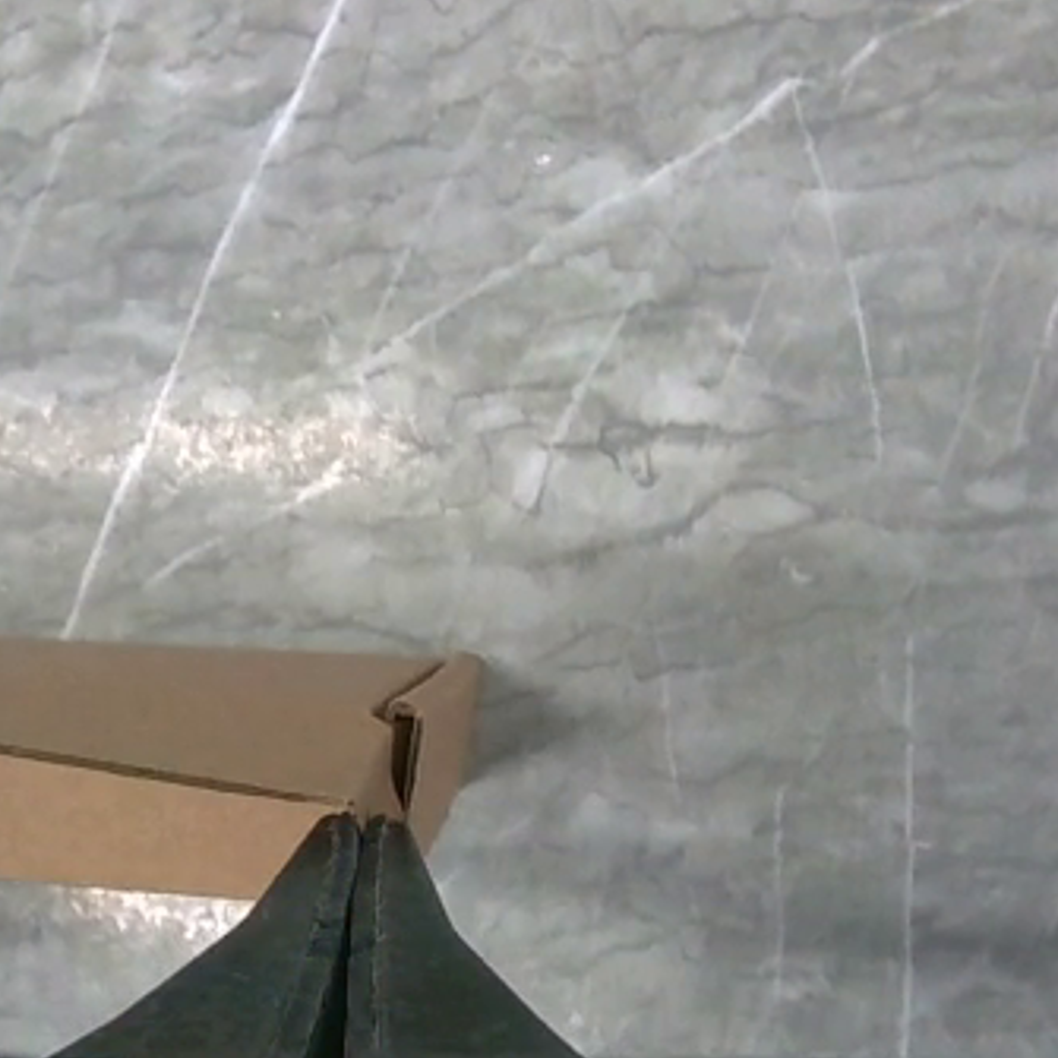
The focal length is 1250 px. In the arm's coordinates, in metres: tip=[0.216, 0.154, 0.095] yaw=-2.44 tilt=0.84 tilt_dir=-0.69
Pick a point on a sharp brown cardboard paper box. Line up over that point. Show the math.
Sharp brown cardboard paper box: pixel (168, 769)
Where the gripper would land: (475, 769)
Error right in the picture: about -0.025 m
Error up in the picture: about 0.009 m
Picture right, in the arm's axes = (cos(yaw), sin(yaw)) = (cos(-2.44), sin(-2.44)) = (-0.764, -0.645)
Picture up, in the arm's axes = (-sin(yaw), cos(yaw)) = (0.645, -0.764)
Move = error right * picture right + error up * picture up = -0.025 * (-0.764, -0.645) + 0.009 * (0.645, -0.764) = (0.025, 0.009) m
New position = tip + move = (0.216, 0.154) + (0.025, 0.009) = (0.241, 0.163) m
Distance to move = sqrt(0.025^2 + 0.009^2) = 0.027 m
Already lined up (within 0.02 m)? 0.027 >= 0.02, so no
